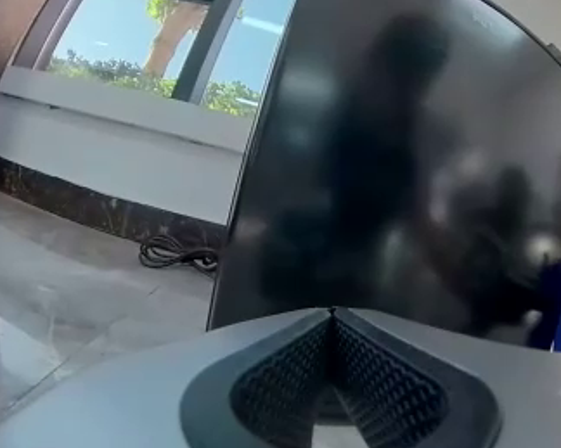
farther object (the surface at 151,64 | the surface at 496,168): the surface at 151,64
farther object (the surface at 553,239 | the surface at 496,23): the surface at 553,239
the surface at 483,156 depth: 19.7 centimeters
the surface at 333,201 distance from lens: 19.4 centimeters
